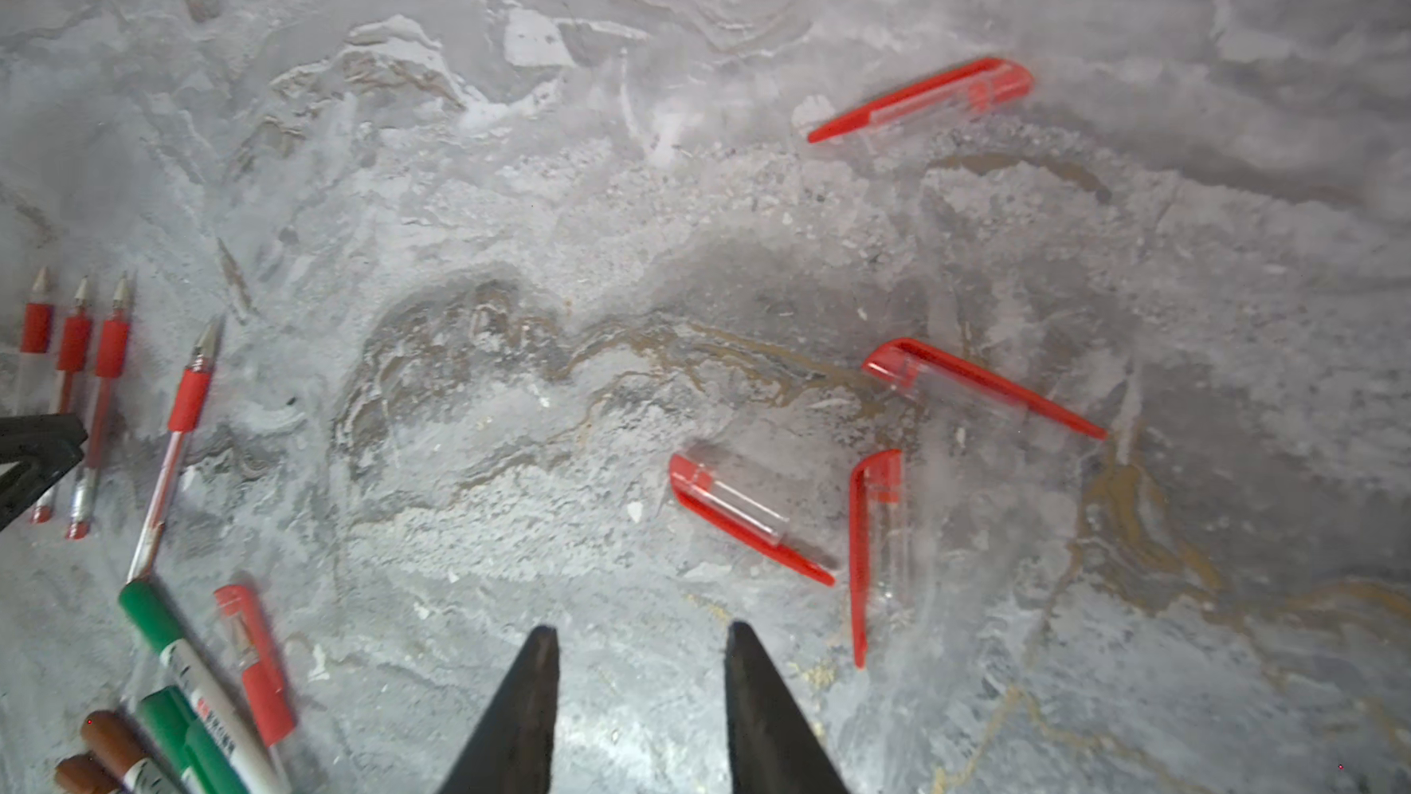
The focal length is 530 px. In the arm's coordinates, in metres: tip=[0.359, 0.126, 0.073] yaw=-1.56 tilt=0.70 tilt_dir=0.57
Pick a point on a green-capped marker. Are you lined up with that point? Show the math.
Green-capped marker: pixel (209, 708)
Going straight down, the gripper lands at: (738, 567)
Gap right in the picture ≈ -0.231 m
Gap up in the picture ≈ -0.079 m
Picture right, in the arm's axes = (cos(yaw), sin(yaw)) = (cos(-1.56), sin(-1.56)) = (0.011, -1.000)
Picture up, in the arm's axes = (-sin(yaw), cos(yaw)) = (1.000, 0.011)
Move = gap right × picture right + gap up × picture up = -0.231 × (0.011, -1.000) + (-0.079) × (1.000, 0.011) = (-0.082, 0.230) m
Target = tip + move = (0.359, 0.126) + (-0.082, 0.230) = (0.277, 0.356) m
Distance to move = √((-0.082)² + 0.230²) = 0.244 m
Lined up (within 0.02 m)? 0.244 ≥ 0.02, so no
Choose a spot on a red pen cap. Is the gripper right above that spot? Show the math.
Red pen cap: pixel (263, 681)
Going straight down, the gripper lands at: (738, 567)
Gap right in the picture ≈ -0.201 m
Gap up in the picture ≈ -0.063 m
Picture right, in the arm's axes = (cos(yaw), sin(yaw)) = (cos(-1.56), sin(-1.56)) = (0.011, -1.000)
Picture up, in the arm's axes = (-sin(yaw), cos(yaw)) = (1.000, 0.011)
Move = gap right × picture right + gap up × picture up = -0.201 × (0.011, -1.000) + (-0.063) × (1.000, 0.011) = (-0.065, 0.200) m
Target = tip + move = (0.359, 0.126) + (-0.065, 0.200) = (0.294, 0.326) m
Distance to move = √((-0.065)² + 0.200²) = 0.210 m
Lined up (within 0.02 m)? 0.210 ≥ 0.02, so no
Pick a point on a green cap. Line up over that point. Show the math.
Green cap: pixel (141, 602)
Going straight down, the gripper lands at: (738, 567)
Gap right in the picture ≈ -0.289 m
Gap up in the picture ≈ -0.044 m
Picture right, in the arm's axes = (cos(yaw), sin(yaw)) = (cos(-1.56), sin(-1.56)) = (0.011, -1.000)
Picture up, in the arm's axes = (-sin(yaw), cos(yaw)) = (1.000, 0.011)
Move = gap right × picture right + gap up × picture up = -0.289 × (0.011, -1.000) + (-0.044) × (1.000, 0.011) = (-0.047, 0.289) m
Target = tip + move = (0.359, 0.126) + (-0.047, 0.289) = (0.312, 0.415) m
Distance to move = √((-0.047)² + 0.289²) = 0.293 m
Lined up to begin with (within 0.02 m)? 0.293 ≥ 0.02, so no
